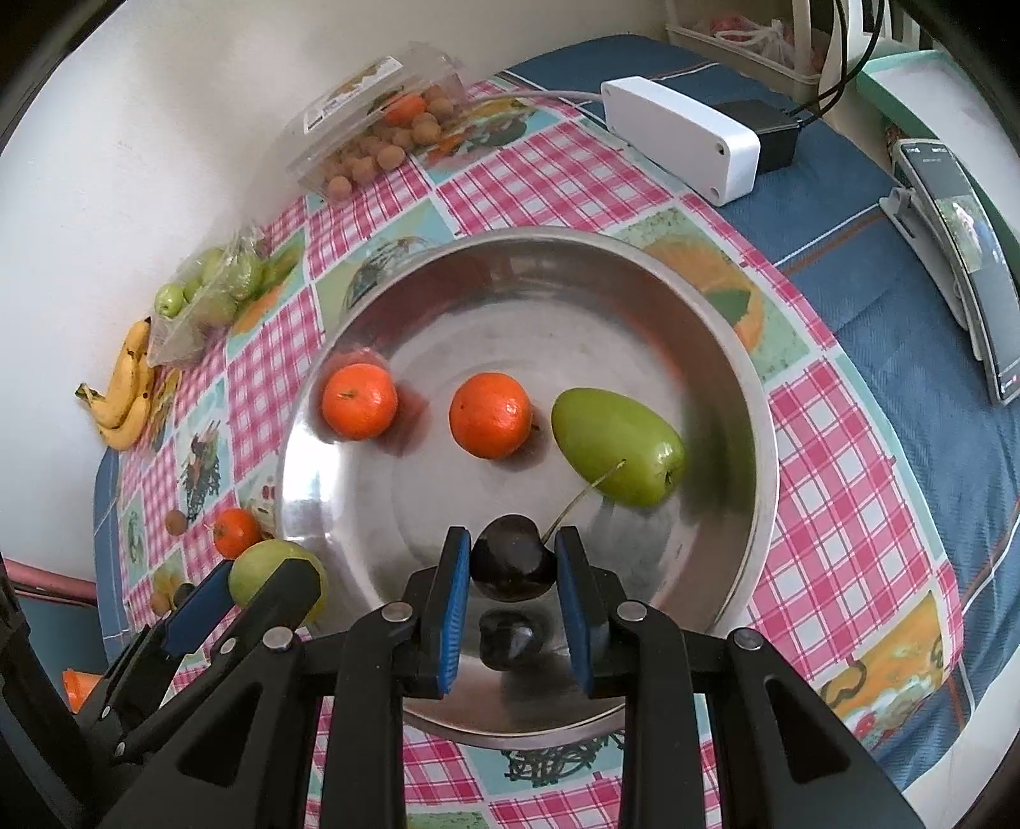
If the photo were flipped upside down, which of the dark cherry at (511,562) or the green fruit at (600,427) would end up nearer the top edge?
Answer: the dark cherry
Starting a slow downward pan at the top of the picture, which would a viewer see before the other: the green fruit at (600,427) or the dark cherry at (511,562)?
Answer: the green fruit
